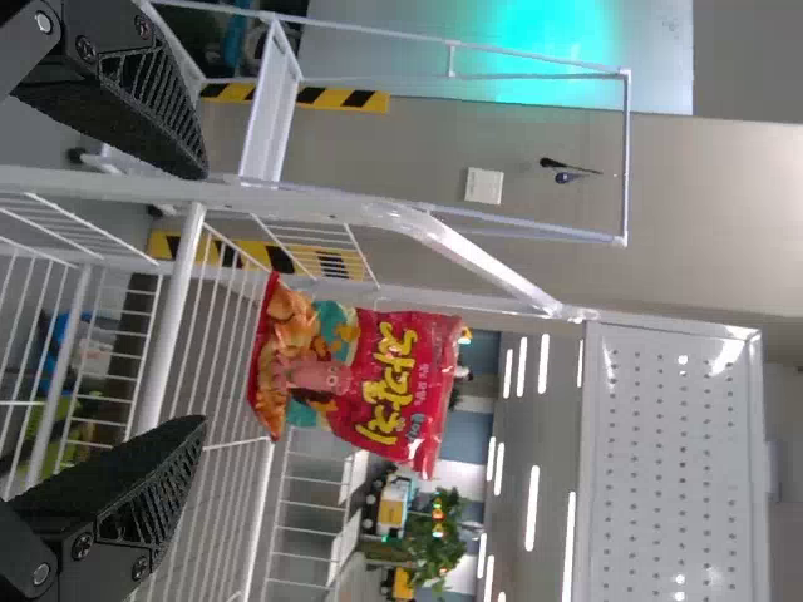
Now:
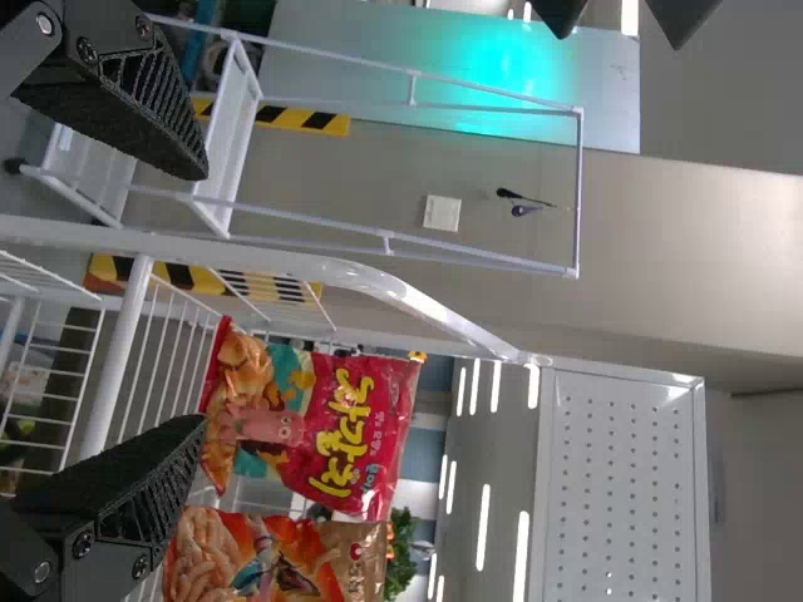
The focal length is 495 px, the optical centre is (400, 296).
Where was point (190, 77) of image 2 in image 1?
[231, 62]
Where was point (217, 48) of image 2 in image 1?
[257, 33]
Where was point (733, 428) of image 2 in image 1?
[799, 404]
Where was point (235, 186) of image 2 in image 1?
[278, 166]
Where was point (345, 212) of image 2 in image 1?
[387, 188]
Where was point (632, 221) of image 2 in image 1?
[685, 186]
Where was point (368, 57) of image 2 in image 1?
[405, 31]
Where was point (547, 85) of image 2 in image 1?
[592, 47]
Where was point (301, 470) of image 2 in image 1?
[349, 418]
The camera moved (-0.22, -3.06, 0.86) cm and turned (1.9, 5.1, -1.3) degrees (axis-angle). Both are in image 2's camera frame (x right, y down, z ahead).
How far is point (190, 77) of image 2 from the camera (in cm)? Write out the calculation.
Same point in image 1: (231, 62)
Lens distortion: small
Corrected for the turn = (231, 62) rotated by (-1.9, -5.1, 1.3) degrees = (189, 70)
Disparity in y = 70 - 77 = -7 px, too small to triangulate
Depth by eye ~ 178.9 cm
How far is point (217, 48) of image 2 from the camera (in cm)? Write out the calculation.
Same point in image 1: (257, 33)
Lens distortion: small
Corrected for the turn = (257, 33) rotated by (-1.9, -5.1, 1.3) degrees = (217, 43)
Disparity in y = 43 - 48 = -5 px, too small to triangulate
Depth by eye ~ 182.5 cm
